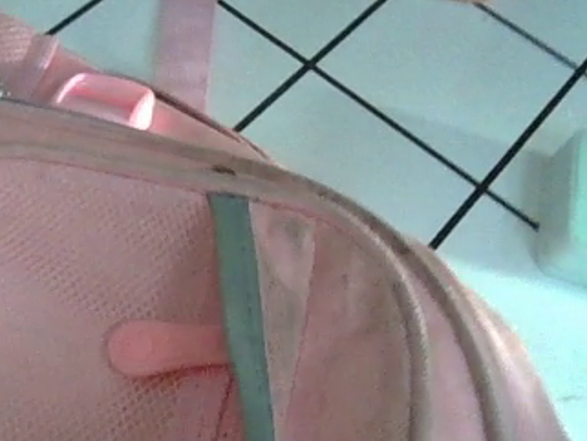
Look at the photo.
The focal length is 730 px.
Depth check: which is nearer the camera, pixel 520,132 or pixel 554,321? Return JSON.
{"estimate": "pixel 554,321"}
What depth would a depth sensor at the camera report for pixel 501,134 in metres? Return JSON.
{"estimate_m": 0.369}
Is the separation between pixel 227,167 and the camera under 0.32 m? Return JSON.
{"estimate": true}
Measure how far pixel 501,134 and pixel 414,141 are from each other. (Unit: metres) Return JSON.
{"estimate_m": 0.044}
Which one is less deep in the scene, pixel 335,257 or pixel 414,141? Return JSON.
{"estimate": "pixel 335,257"}
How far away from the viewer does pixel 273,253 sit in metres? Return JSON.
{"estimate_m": 0.176}
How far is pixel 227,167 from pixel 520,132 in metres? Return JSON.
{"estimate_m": 0.220}
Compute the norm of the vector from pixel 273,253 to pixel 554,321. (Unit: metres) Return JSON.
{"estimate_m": 0.187}
